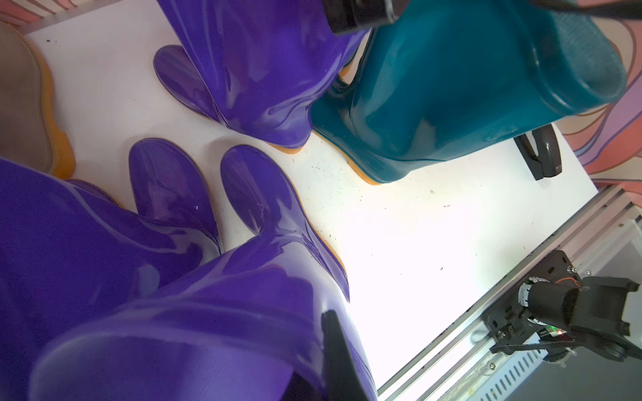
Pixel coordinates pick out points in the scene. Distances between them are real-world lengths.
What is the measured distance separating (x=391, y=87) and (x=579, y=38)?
0.124 meters

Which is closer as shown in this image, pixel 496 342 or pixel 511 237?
pixel 496 342

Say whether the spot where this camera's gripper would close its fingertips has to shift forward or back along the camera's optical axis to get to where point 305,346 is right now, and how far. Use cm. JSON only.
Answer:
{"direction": "back", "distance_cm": 2.4}

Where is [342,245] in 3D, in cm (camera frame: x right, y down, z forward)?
(3.3, 7.2, 35.9)

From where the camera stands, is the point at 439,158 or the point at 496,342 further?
the point at 496,342

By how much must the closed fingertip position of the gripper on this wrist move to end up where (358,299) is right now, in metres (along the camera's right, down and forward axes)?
(0.056, 0.099, 0.256)

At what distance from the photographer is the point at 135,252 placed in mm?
149

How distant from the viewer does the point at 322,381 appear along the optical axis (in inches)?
2.41

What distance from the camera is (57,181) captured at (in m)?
0.131

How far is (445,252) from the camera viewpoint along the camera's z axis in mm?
383

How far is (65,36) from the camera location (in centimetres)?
34.1

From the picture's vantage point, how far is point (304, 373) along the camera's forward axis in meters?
0.063

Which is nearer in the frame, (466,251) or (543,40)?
(543,40)

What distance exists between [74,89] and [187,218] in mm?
270

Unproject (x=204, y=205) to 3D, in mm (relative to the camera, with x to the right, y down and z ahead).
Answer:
(-157, 9, 299)

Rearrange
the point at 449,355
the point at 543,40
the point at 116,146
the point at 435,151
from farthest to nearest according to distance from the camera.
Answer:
the point at 449,355 → the point at 116,146 → the point at 435,151 → the point at 543,40

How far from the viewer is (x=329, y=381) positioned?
61 mm

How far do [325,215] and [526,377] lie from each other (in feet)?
1.374

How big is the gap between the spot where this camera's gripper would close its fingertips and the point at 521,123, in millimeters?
183

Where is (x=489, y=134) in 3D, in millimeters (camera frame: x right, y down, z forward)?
(134, -47, 181)

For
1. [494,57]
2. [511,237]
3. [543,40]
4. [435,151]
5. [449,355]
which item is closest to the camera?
[543,40]

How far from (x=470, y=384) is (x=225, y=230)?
0.447 meters

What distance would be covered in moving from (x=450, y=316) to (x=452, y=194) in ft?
0.631

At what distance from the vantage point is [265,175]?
1.038 ft

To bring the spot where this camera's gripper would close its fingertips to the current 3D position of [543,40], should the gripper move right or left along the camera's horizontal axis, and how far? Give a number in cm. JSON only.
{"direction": "right", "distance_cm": 12.9}

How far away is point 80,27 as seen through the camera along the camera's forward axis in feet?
1.135
